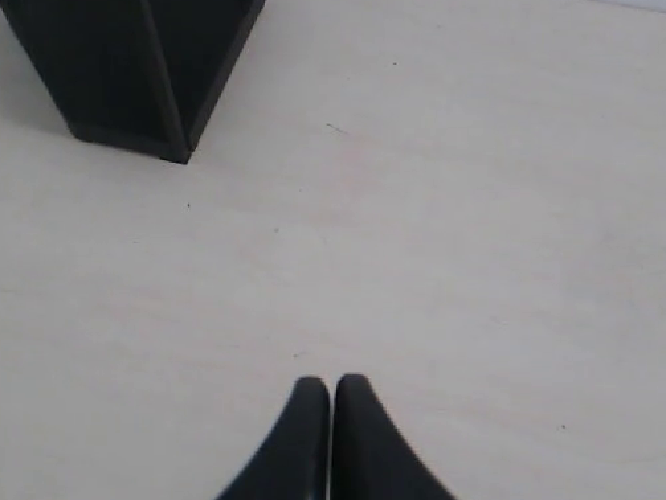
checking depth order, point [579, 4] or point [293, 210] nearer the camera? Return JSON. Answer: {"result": "point [293, 210]"}
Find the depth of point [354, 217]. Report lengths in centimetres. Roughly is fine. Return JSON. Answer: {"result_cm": 53}
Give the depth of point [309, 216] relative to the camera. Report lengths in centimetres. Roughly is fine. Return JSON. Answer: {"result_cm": 53}
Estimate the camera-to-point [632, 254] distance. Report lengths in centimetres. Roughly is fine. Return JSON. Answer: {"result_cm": 52}
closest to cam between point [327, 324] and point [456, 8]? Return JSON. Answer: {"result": "point [327, 324]"}
